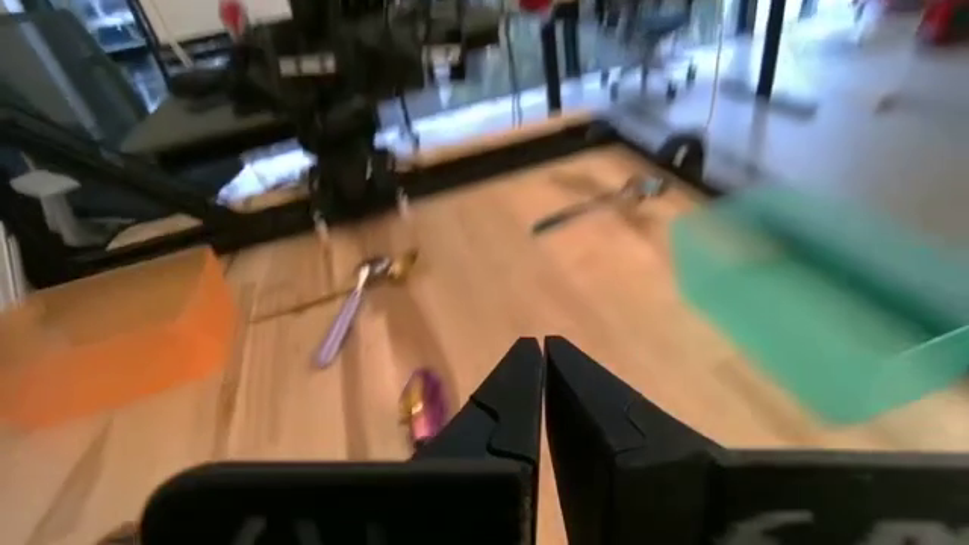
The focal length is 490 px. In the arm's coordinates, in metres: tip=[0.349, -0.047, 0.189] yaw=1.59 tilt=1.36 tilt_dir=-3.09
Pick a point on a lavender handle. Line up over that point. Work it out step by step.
Lavender handle: at (338, 332)
Spot straight below the gripper: below the picture
Offset right in the picture ≈ -0.187 m
Offset up in the picture ≈ 0.268 m
Picture right, in the arm's axes = (cos(yaw), sin(yaw)) = (cos(1.59), sin(1.59)) = (-0.019, 1.000)
Picture up, in the arm's axes = (-sin(yaw), cos(yaw)) = (-1.000, -0.019)
Move = offset right × picture right + offset up × picture up = -0.187 × (-0.019, 1.000) + 0.268 × (-1.000, -0.019) = (-0.264, -0.192) m
Goal = tip + move = (0.349, -0.047) + (-0.264, -0.192) = (0.085, -0.239) m
Length of the move = √((-0.264)² + (-0.192)²) = 0.326 m
Lined up to begin with (within 0.02 m)? 0.326 ≥ 0.02, so no
